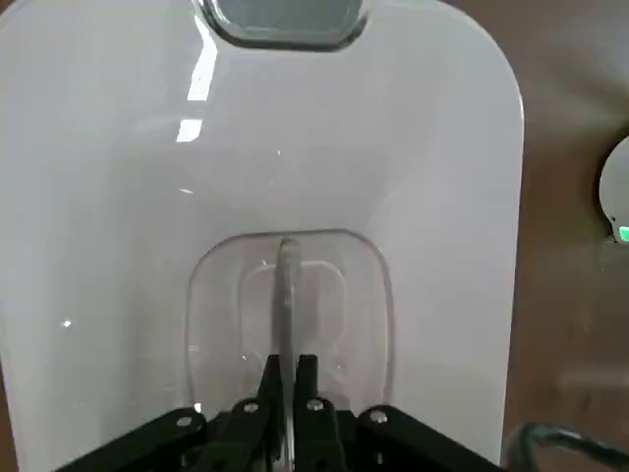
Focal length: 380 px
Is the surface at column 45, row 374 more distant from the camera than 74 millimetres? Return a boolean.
true

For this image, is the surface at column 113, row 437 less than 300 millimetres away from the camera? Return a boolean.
true

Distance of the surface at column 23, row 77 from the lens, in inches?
5.1 inches.

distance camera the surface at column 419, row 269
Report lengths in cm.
About 17.3 centimetres.

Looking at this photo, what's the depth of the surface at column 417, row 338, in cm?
The camera is 17.6 centimetres from the surface at column 417, row 338.

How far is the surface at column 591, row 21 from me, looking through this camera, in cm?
48.0 centimetres.

